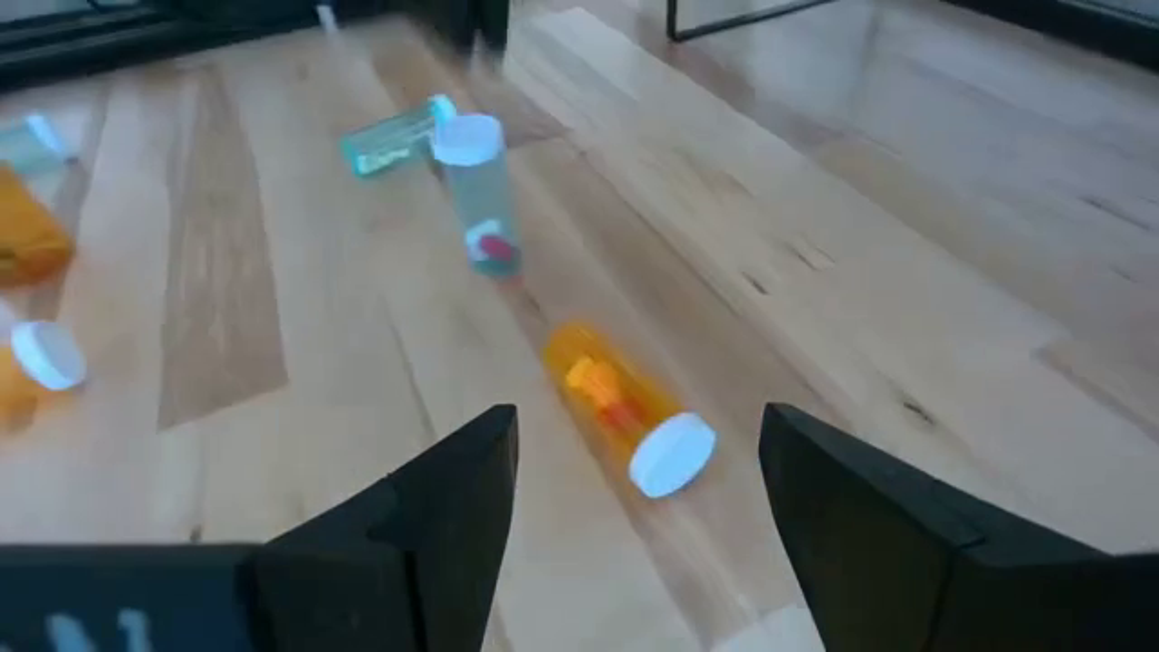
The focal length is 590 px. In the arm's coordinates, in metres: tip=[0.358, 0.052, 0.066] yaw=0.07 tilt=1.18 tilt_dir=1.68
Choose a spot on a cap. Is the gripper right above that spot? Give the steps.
Cap: at (674, 451)
Where the gripper would land: (653, 594)
Error right in the picture ≈ 0.009 m
Error up in the picture ≈ 0.030 m
Picture right, in the arm's axes = (cos(yaw), sin(yaw)) = (cos(0.07), sin(0.07)) = (0.998, 0.070)
Picture up, in the arm's axes = (-sin(yaw), cos(yaw)) = (-0.070, 0.998)
Move = error right × picture right + error up × picture up = 0.009 × (0.998, 0.070) + 0.030 × (-0.070, 0.998) = (0.007, 0.031) m
New position = tip + move = (0.358, 0.052) + (0.007, 0.031) = (0.365, 0.083) m
Distance to move = √(0.007² + 0.031²) = 0.032 m
Lined up (within 0.02 m)? 0.032 ≥ 0.02, so no
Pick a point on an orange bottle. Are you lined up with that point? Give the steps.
Orange bottle: at (33, 238)
Where the gripper would land: (653, 594)
Error right in the picture ≈ -0.275 m
Error up in the picture ≈ 0.161 m
Picture right, in the arm's axes = (cos(yaw), sin(yaw)) = (cos(0.07), sin(0.07)) = (0.998, 0.070)
Picture up, in the arm's axes = (-sin(yaw), cos(yaw)) = (-0.070, 0.998)
Move = error right × picture right + error up × picture up = -0.275 × (0.998, 0.070) + 0.161 × (-0.070, 0.998) = (-0.286, 0.141) m
New position = tip + move = (0.358, 0.052) + (-0.286, 0.141) = (0.072, 0.193) m
Distance to move = √((-0.286)² + 0.141²) = 0.319 m
Lined up (within 0.02 m)? 0.319 ≥ 0.02, so no
